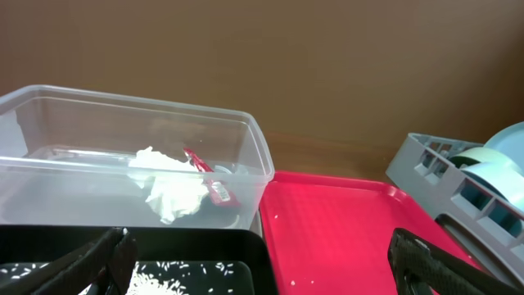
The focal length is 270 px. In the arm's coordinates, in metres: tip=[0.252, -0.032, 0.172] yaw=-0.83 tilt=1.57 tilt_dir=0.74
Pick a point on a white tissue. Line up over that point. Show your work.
White tissue: pixel (178, 192)
Where the gripper would land: below the image
Error right in the image ~ -0.065 m
Error up in the image ~ 0.157 m
Image right, in the arm's axes = (cos(yaw), sin(yaw)) = (cos(-0.83), sin(-0.83)) = (0.675, -0.738)
Image up, in the arm's axes = (-sin(yaw), cos(yaw)) = (0.738, 0.675)
Move = error right * image right + error up * image up = -0.065 * (0.675, -0.738) + 0.157 * (0.738, 0.675) = (0.072, 0.154) m
Target = tip + move = (0.252, -0.032) + (0.072, 0.154) = (0.324, 0.122) m
Length of the move = sqrt(0.072**2 + 0.154**2) = 0.170 m
Lined up before moving (within 0.02 m)? 0.170 >= 0.02, so no
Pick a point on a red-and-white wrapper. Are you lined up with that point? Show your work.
Red-and-white wrapper: pixel (223, 197)
Where the gripper would land: below the image
Error right in the image ~ -0.020 m
Error up in the image ~ 0.168 m
Image right, in the arm's axes = (cos(yaw), sin(yaw)) = (cos(-0.83), sin(-0.83)) = (0.675, -0.738)
Image up, in the arm's axes = (-sin(yaw), cos(yaw)) = (0.738, 0.675)
Move = error right * image right + error up * image up = -0.020 * (0.675, -0.738) + 0.168 * (0.738, 0.675) = (0.110, 0.128) m
Target = tip + move = (0.252, -0.032) + (0.110, 0.128) = (0.362, 0.096) m
Length of the move = sqrt(0.110**2 + 0.128**2) = 0.169 m
Lined up (within 0.02 m)? 0.169 >= 0.02, so no
